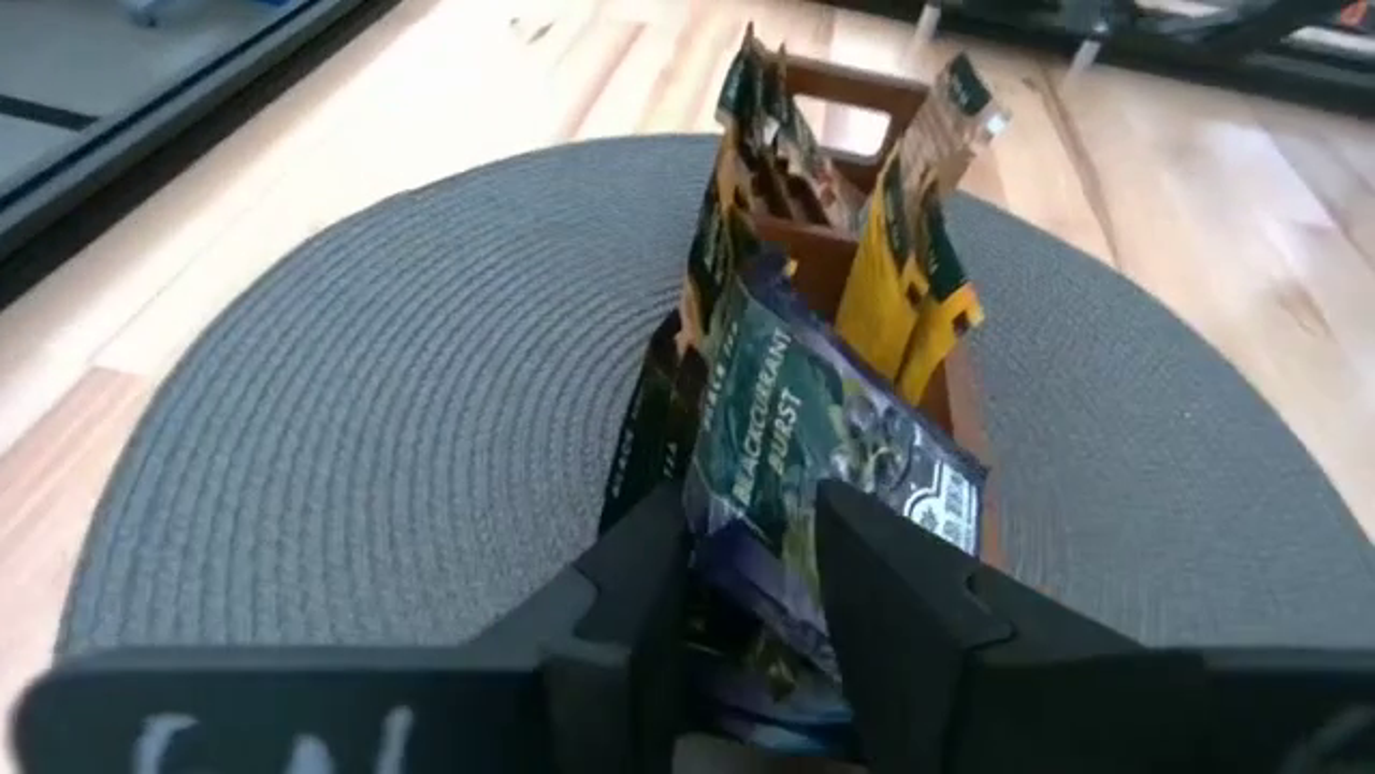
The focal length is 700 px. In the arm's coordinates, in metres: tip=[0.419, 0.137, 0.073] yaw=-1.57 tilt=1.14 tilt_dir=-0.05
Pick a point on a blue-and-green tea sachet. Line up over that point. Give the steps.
Blue-and-green tea sachet: pixel (828, 439)
Going straight down, the gripper lands at: (757, 514)
Offset right in the image ≈ 0.009 m
Offset up in the image ≈ 0.005 m
Image right, in the arm's axes = (cos(yaw), sin(yaw)) = (cos(-1.57), sin(-1.57)) = (0.001, -1.000)
Image up, in the arm's axes = (-sin(yaw), cos(yaw)) = (1.000, 0.001)
Move = offset right × image right + offset up × image up = 0.009 × (0.001, -1.000) + 0.005 × (1.000, 0.001) = (0.005, -0.009) m
Goal = tip + move = (0.419, 0.137) + (0.005, -0.009) = (0.424, 0.128) m
Length of the move = √(0.005² + (-0.009)²) = 0.010 m
Lined up to begin with (within 0.02 m)? 0.010 < 0.02, so yes
